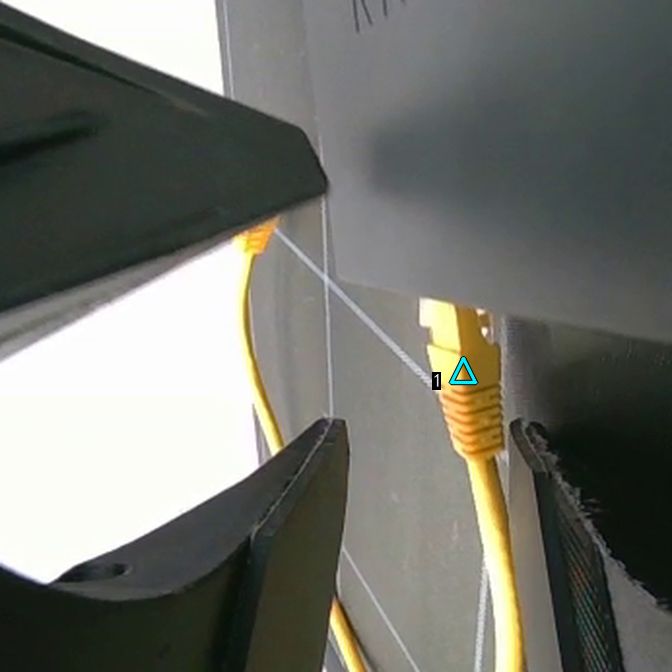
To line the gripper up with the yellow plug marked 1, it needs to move 0.3 inches to the right.
